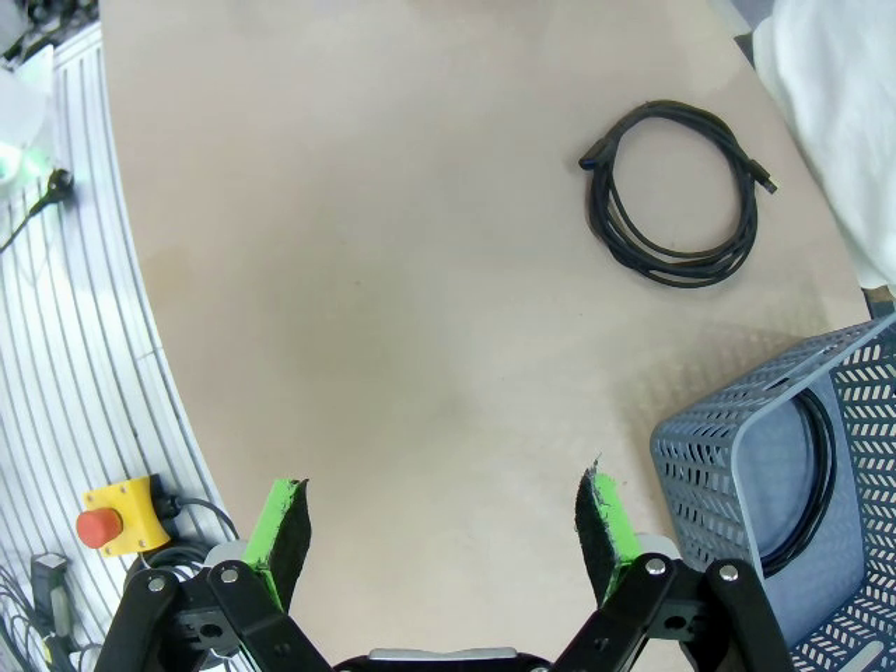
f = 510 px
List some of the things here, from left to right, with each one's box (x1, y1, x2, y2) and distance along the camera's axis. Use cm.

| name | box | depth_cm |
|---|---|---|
| black power plug | [28, 168, 74, 217] | 45.5 |
| coiled black cable | [580, 101, 777, 288] | 35.6 |
| gray plastic basket | [651, 315, 896, 671] | 23.2 |
| coiled black cable | [762, 389, 837, 578] | 35.7 |

